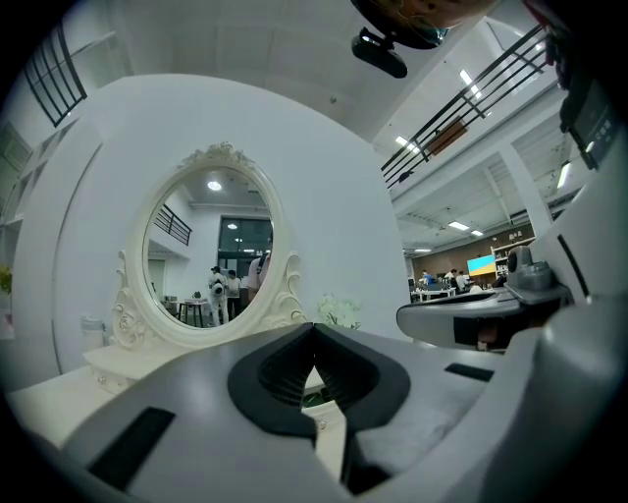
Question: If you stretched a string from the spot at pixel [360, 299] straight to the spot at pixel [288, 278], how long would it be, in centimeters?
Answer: ~30.8 centimeters

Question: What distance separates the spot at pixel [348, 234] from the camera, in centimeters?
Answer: ~62.0 centimeters

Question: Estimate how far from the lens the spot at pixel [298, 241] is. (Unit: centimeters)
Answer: ~52.8 centimeters

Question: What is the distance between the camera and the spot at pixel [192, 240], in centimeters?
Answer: ~42.0 centimeters

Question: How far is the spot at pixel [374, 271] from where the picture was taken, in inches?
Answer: ~24.5 inches

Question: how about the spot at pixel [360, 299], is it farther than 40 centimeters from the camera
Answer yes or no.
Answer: yes

